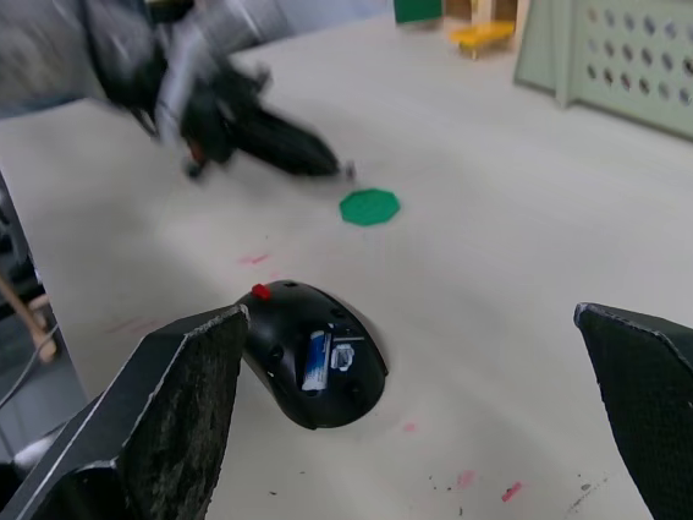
<question>Test: the smooth black curved mouse cover near (318, 360) width greater than 33 mm? Yes or no?</question>
<answer>yes</answer>
